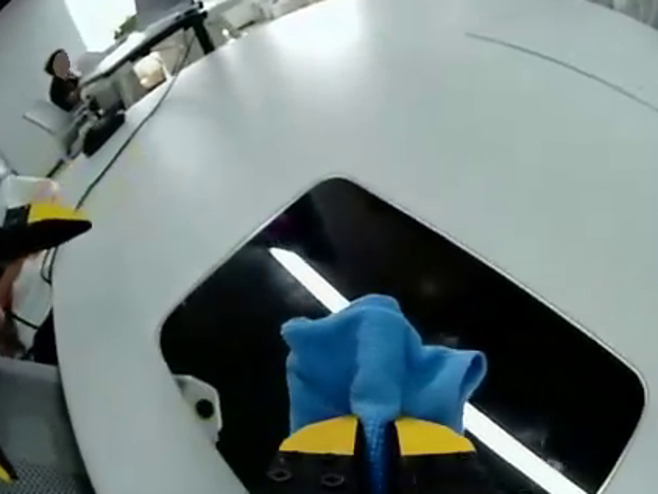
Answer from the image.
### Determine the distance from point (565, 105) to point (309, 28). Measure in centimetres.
Just about 44.4 centimeters.

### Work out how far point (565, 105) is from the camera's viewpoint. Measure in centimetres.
Point (565, 105) sits about 22.1 centimeters away.

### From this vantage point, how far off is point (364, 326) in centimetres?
Maybe 12.4 centimeters.

